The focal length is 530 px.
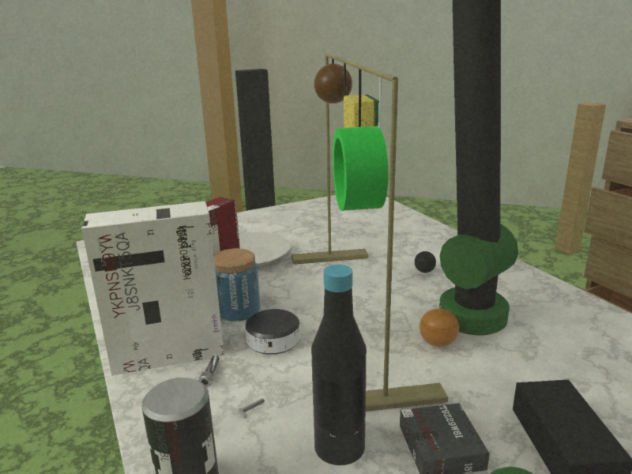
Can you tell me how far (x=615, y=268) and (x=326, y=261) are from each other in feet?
3.15

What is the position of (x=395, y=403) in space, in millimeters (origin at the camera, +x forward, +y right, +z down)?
(682, 102, 214)

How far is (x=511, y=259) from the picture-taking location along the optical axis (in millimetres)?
832

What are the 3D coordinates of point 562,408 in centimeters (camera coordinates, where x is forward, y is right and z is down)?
(61.6, 28.6, 20.0)

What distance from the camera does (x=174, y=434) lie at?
51.1 centimetres

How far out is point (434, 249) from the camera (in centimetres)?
115.6

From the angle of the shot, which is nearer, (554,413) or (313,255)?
(554,413)

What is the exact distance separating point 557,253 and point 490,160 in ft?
6.81

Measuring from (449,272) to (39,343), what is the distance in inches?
68.07

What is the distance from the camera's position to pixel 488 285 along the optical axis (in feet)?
2.72

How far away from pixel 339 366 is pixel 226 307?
14.78 inches

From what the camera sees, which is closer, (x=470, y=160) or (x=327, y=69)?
(x=470, y=160)

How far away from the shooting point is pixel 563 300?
93.5 cm

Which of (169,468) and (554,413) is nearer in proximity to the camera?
(169,468)

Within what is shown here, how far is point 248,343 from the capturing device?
2.683ft

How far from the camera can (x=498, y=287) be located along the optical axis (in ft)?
3.23

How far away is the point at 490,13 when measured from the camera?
709 millimetres
